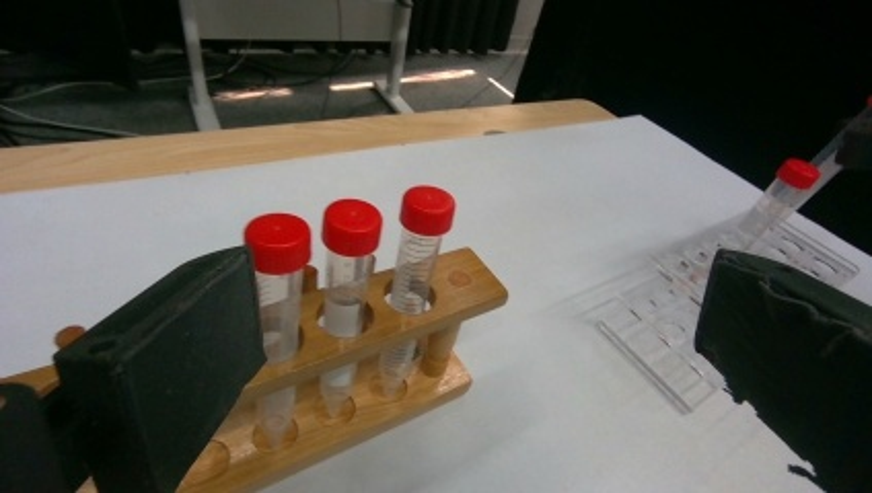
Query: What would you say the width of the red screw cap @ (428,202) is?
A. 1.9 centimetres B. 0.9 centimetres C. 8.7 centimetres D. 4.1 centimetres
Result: A
